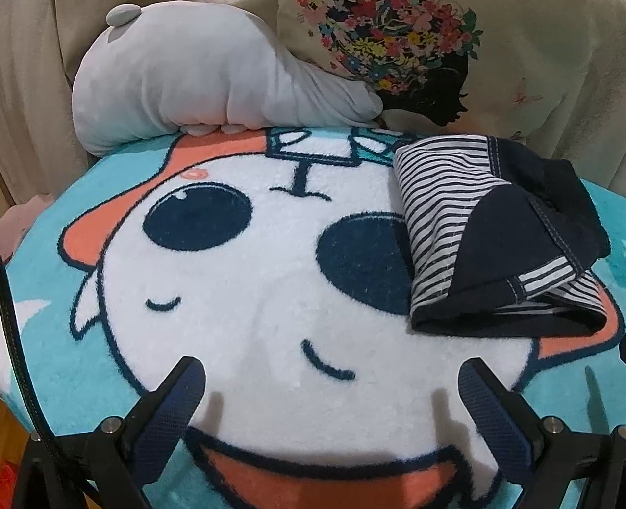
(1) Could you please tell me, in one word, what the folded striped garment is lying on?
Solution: Blanket
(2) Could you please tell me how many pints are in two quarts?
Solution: There are four pints in two quarts.
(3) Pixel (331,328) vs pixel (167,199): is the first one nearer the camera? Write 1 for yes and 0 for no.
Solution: 1
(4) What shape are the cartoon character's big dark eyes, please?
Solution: Rounded ovals
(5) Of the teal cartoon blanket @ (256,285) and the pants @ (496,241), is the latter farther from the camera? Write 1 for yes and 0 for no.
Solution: 0
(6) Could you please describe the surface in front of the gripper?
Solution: It is a soft surface covered by a blanket with a large cartoon face on it.
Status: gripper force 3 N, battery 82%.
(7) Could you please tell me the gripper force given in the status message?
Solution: The gripper force is 3 N.
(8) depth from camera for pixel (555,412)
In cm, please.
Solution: 10.8 cm
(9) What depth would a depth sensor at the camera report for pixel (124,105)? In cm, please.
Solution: 29.2 cm
